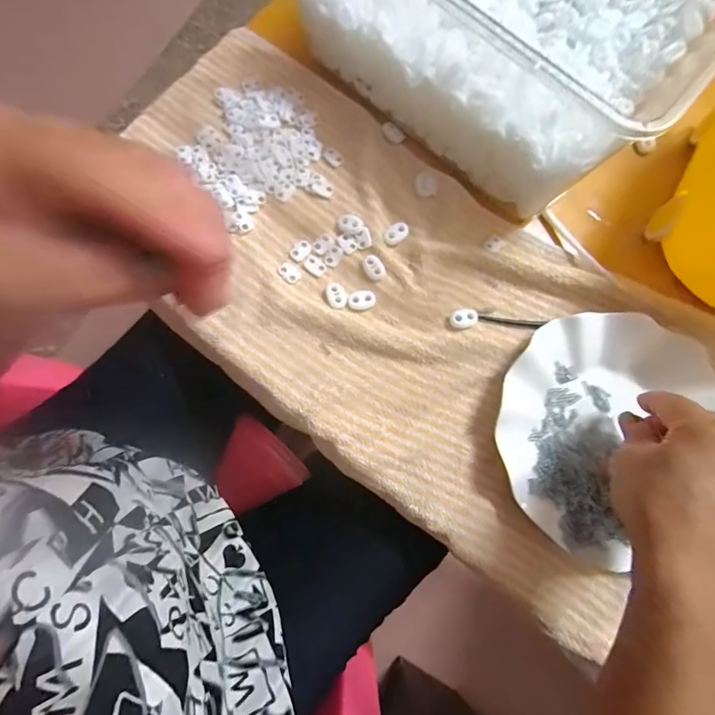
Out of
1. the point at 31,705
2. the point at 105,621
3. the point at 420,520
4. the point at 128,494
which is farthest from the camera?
the point at 420,520

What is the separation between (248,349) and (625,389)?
1.019 ft

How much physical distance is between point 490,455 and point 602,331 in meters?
0.14

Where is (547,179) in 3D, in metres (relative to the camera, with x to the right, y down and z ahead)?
(0.135, -0.127, 0.280)

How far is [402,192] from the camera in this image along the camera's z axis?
34.9 cm

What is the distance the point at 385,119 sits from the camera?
35.2 cm

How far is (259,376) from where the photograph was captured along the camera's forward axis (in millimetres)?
317

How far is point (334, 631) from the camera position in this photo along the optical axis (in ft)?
1.17

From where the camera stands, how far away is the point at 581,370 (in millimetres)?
320

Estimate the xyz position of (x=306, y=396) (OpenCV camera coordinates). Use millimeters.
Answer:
(-41, 31, 311)

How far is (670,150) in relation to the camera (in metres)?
0.38

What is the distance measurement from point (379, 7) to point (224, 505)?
1.391 feet

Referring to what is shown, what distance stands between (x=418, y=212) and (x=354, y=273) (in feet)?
0.26

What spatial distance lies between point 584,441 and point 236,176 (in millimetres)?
363

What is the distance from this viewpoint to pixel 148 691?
0.17 meters

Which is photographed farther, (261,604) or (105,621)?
(261,604)

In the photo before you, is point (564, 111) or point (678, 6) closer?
point (564, 111)

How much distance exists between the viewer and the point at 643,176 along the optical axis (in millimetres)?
384

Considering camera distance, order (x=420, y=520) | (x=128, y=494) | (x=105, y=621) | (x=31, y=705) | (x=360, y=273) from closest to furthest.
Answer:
(x=31, y=705), (x=105, y=621), (x=128, y=494), (x=420, y=520), (x=360, y=273)

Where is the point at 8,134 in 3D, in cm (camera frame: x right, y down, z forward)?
(-9.6, -6.1, 10.8)

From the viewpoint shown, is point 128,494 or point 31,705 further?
point 128,494

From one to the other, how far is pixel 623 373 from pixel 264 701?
0.36 m

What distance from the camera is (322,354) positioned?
0.32 meters
